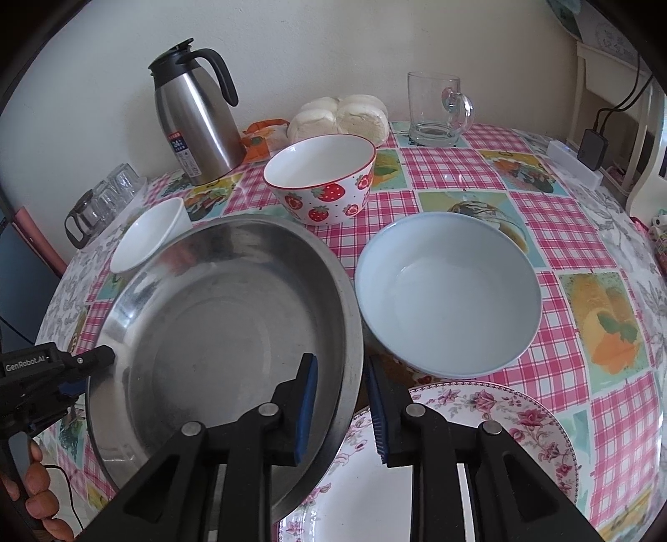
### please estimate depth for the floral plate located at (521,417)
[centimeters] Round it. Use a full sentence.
The z-distance from the camera to the floral plate located at (521,417) is 11 centimetres.

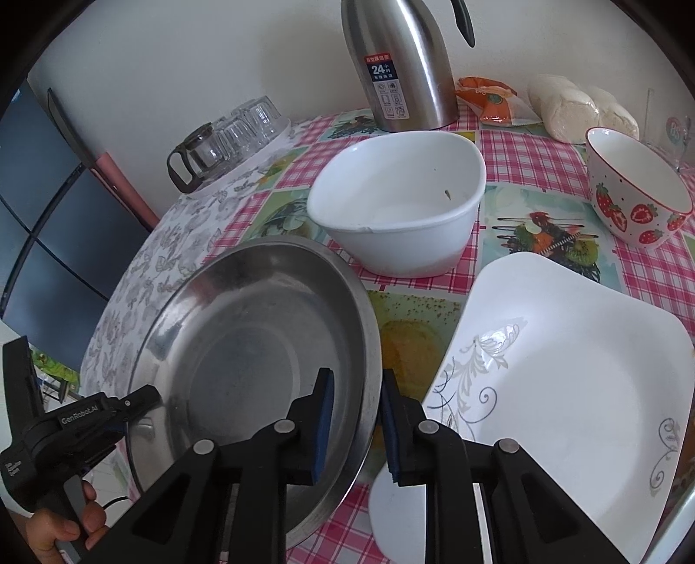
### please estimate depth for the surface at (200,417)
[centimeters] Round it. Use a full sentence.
The z-distance from the camera to the surface at (200,417) is 18 centimetres.

